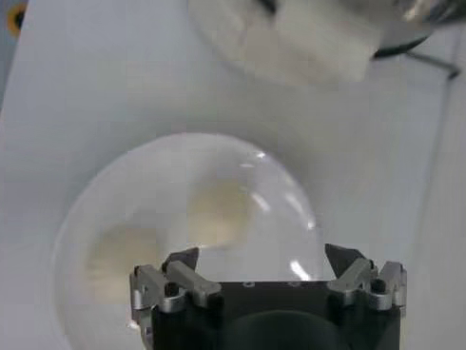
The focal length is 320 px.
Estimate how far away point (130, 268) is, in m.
0.365
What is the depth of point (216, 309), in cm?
15.2
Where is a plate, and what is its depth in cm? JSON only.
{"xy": [76, 238], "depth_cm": 34.1}
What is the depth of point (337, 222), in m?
0.462
